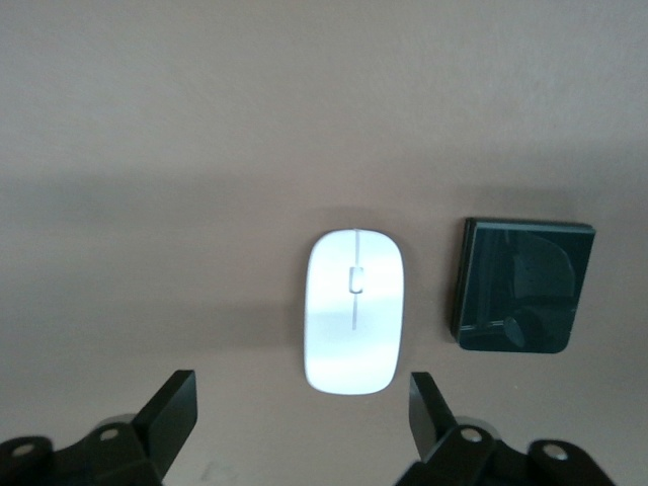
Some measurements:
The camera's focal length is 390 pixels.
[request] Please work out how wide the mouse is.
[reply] approximately 6 cm
